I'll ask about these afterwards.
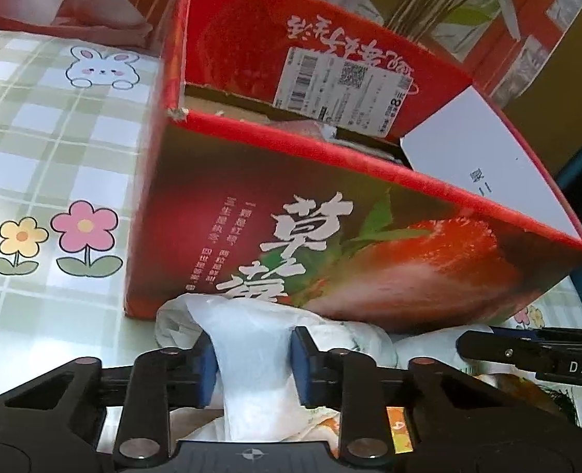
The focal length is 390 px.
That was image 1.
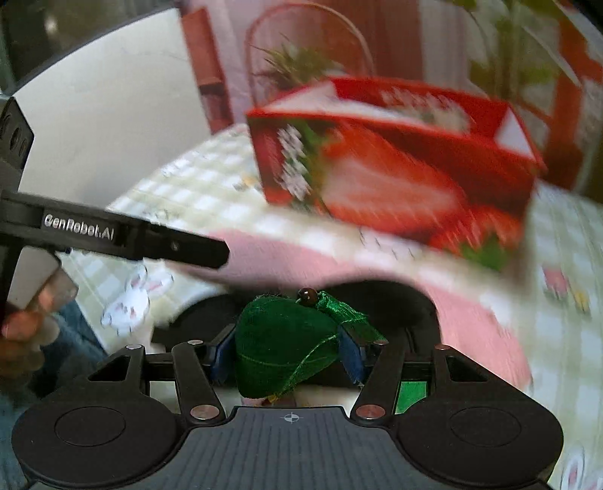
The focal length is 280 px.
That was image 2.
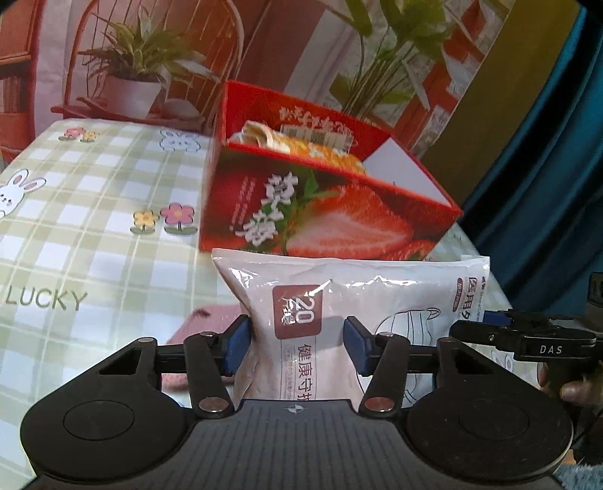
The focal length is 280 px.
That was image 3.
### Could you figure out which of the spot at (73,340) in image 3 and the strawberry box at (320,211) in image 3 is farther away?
The strawberry box at (320,211) in image 3

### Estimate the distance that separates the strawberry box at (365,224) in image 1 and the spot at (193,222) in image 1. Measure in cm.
6.5 centimetres

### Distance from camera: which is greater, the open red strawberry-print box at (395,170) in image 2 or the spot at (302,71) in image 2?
The spot at (302,71) in image 2

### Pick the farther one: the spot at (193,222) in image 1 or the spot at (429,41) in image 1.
The spot at (429,41) in image 1

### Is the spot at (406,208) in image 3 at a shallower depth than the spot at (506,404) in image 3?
No

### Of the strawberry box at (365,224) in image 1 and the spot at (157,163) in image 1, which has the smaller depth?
The spot at (157,163) in image 1

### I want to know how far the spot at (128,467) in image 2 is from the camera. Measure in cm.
3.4 centimetres

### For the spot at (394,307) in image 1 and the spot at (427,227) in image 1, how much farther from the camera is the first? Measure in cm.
5.7 centimetres

